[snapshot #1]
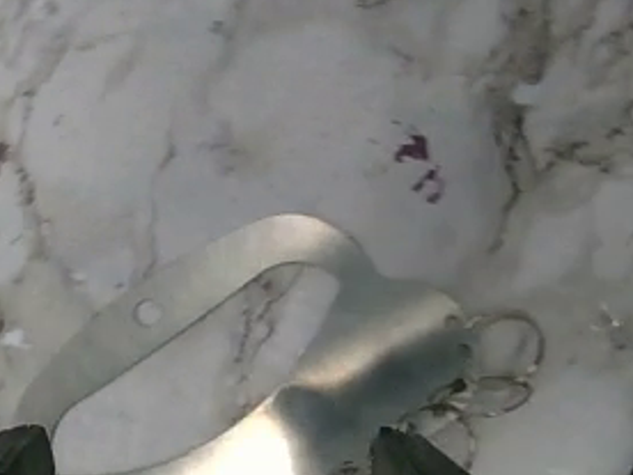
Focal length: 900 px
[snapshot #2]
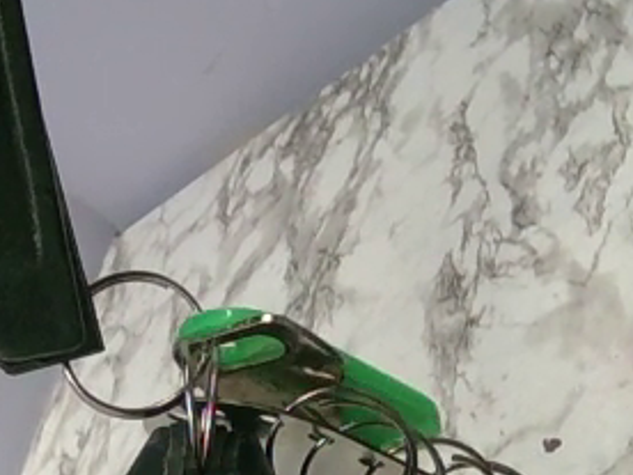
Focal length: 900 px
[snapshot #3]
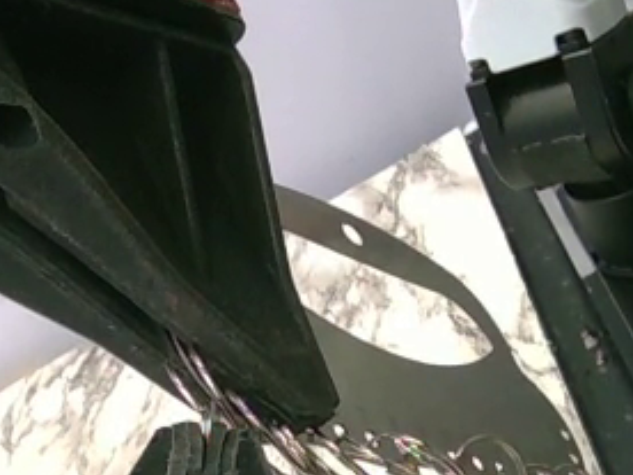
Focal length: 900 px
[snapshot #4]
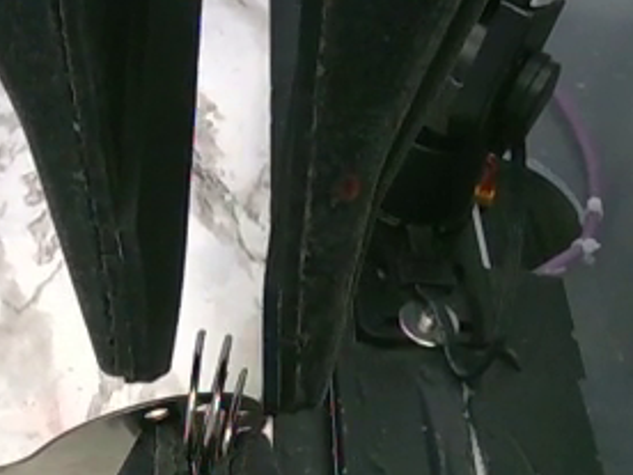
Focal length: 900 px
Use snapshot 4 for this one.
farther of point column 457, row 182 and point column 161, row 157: point column 457, row 182
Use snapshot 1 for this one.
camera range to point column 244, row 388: 0.260 meters
